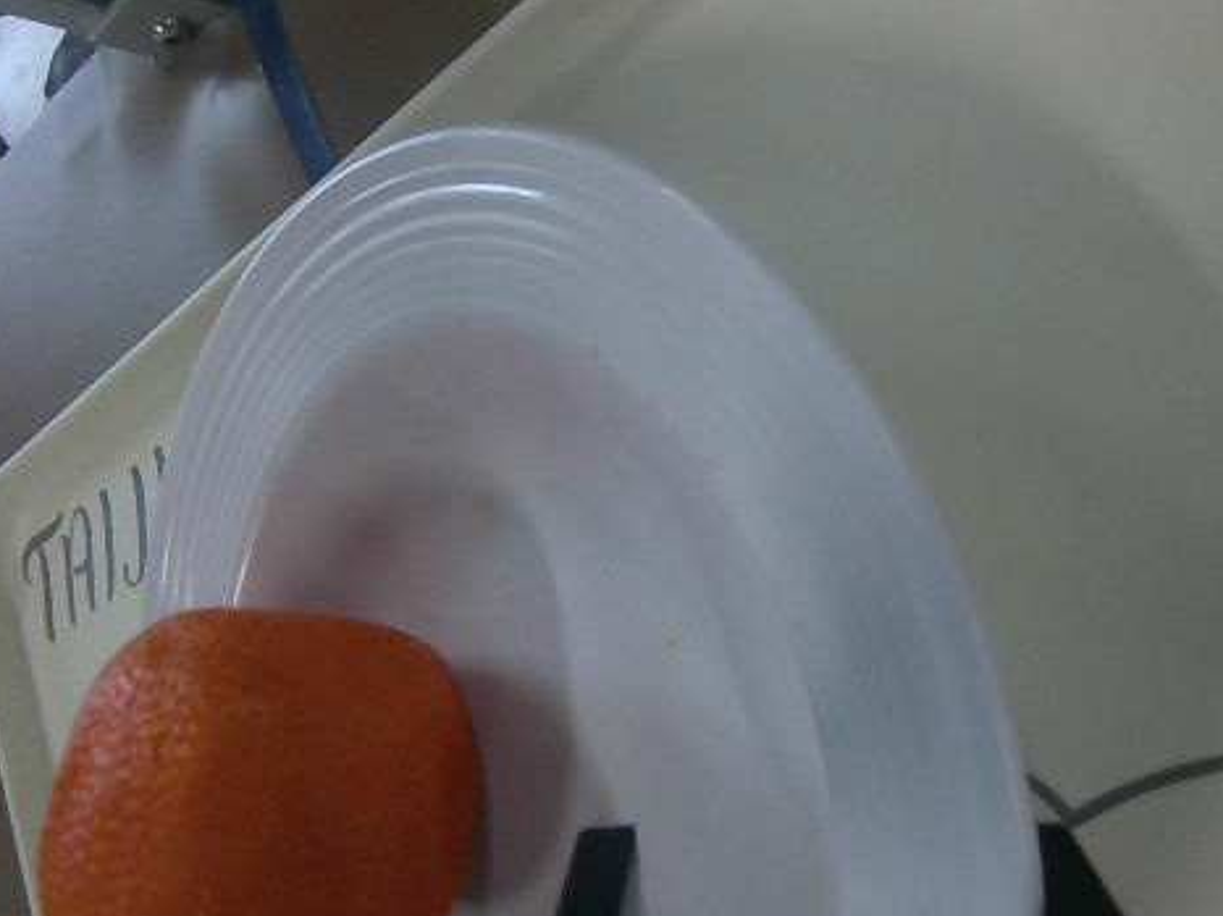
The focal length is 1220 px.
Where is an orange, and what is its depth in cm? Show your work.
Location: (266, 801)
Opposite edges: (56, 775), (469, 850)
Size in the image = sqrt((469 - 56)^2 + (850 - 775)^2) = 420 px
Real size ≈ 7.2 cm
Depth = focal length * real size / size in the image = 1220 * 7.2 / 420 = 20.9 cm
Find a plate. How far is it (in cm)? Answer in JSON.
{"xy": [510, 416], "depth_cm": 22.1}
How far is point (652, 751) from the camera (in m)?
0.22
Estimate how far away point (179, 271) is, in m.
0.31
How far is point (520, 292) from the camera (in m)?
0.20
